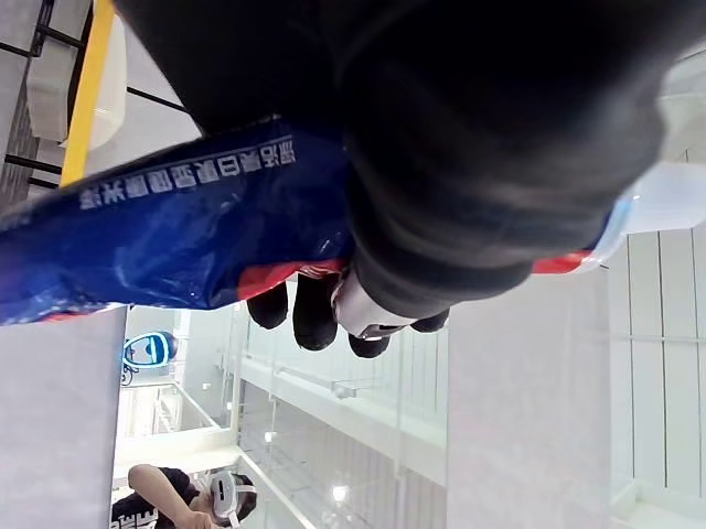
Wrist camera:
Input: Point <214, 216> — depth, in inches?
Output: 2.8 in
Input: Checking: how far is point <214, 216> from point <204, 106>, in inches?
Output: 0.9 in
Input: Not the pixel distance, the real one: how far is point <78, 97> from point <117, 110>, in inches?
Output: 2.9 in
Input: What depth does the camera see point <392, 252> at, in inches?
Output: 2.7 in
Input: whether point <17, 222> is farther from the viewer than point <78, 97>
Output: no
